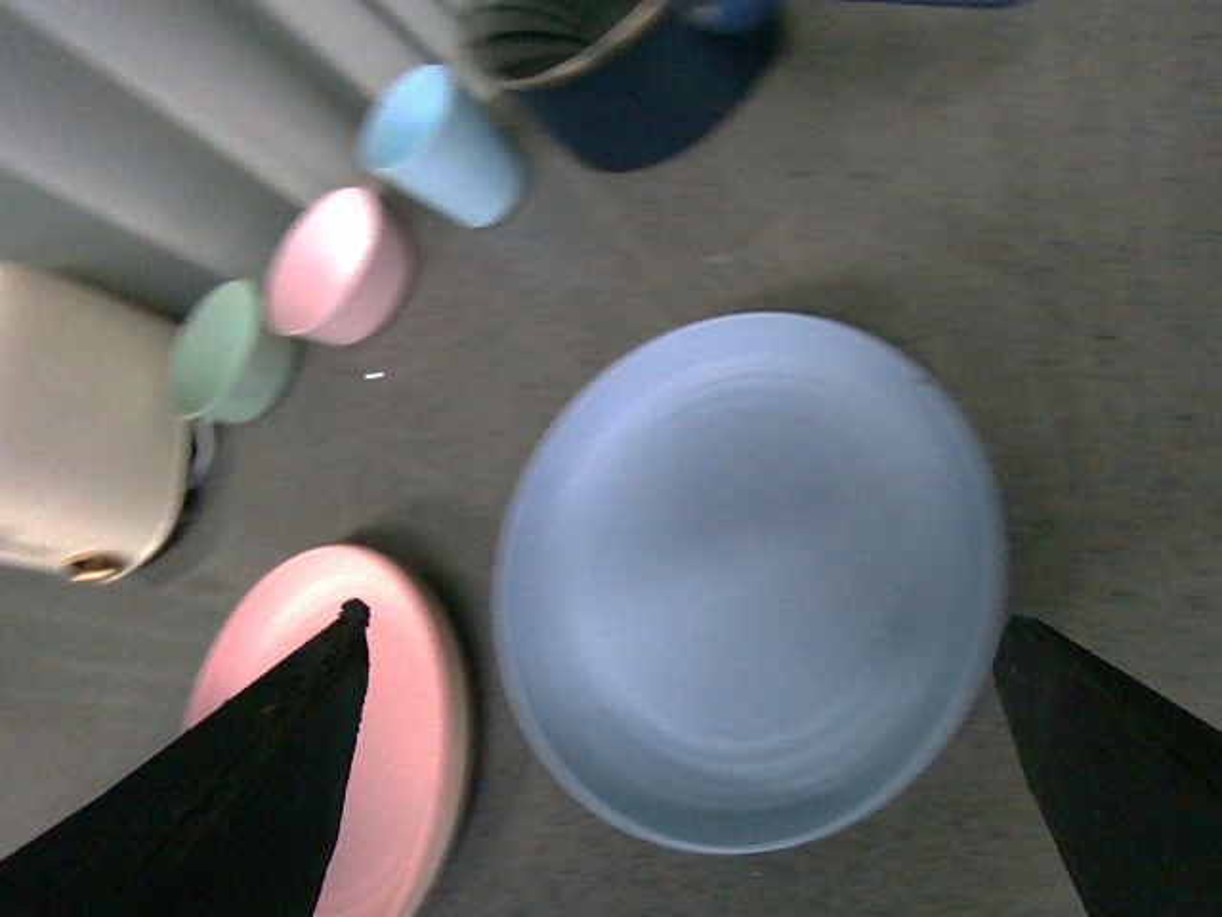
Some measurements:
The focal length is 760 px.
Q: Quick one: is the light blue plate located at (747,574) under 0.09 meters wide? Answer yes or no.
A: no
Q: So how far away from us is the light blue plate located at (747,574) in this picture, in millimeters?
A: 327 millimeters
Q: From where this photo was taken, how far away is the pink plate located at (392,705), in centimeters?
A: 40.8 centimeters
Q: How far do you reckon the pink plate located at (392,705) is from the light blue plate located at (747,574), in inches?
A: 8.3 inches
